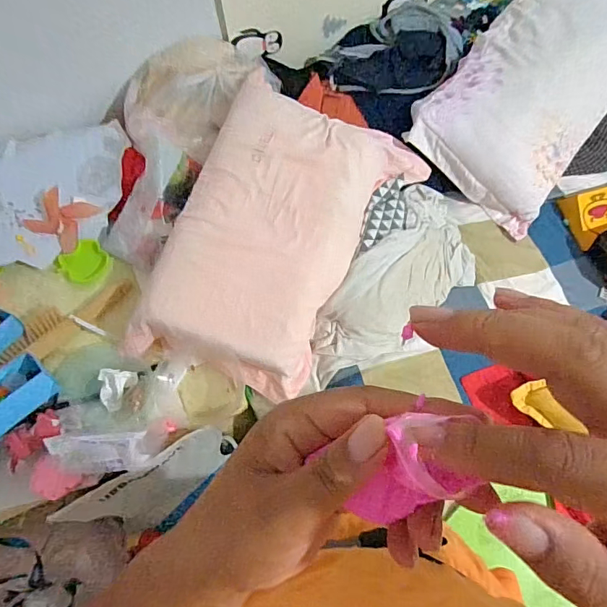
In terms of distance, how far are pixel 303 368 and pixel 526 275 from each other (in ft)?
1.943

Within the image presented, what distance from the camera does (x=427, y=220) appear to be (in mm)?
1078

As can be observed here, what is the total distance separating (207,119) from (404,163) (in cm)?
47.2

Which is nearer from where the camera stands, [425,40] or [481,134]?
[481,134]

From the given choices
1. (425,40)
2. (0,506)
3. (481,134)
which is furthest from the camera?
(425,40)

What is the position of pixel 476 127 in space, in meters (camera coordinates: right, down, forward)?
(0.407, -0.403, 1.035)

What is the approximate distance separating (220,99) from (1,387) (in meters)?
0.770

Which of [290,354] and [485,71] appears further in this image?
[485,71]

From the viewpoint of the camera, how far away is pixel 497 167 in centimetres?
106.1

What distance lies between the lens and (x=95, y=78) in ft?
4.107

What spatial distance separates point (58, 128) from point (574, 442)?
1284mm

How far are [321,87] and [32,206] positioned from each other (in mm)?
725

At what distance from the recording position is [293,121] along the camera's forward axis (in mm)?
987

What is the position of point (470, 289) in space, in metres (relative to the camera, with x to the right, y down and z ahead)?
(0.408, -0.030, 1.040)

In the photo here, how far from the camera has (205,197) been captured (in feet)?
3.086

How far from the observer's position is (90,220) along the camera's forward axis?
1.059 meters

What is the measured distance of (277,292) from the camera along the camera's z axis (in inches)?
35.48

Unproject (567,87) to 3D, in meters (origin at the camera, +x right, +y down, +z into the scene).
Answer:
(0.616, -0.496, 1.024)

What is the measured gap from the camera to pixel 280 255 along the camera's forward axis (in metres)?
0.916

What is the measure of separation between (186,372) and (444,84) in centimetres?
90.0

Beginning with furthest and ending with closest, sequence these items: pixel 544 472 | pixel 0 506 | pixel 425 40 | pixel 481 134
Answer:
pixel 425 40
pixel 481 134
pixel 0 506
pixel 544 472

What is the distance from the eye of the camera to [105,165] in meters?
1.097

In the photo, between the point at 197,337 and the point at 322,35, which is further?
the point at 322,35
